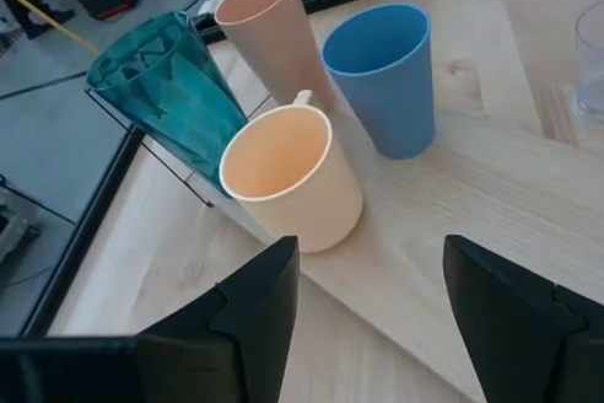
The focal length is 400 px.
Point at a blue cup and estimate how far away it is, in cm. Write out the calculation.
Pixel: (376, 47)
Opposite edges: (375, 7), (382, 154)
Apparent size = √((382 - 375)² + (154 - 7)²) = 147 px
Actual size ≈ 11.7 cm
Depth = focal length × actual size / apparent size = 400 × 11.7 / 147 = 31.8 cm
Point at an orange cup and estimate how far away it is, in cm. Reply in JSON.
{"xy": [262, 17], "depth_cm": 31.7}
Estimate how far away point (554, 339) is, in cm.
6.1
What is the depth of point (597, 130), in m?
0.345
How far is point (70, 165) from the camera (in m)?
2.286
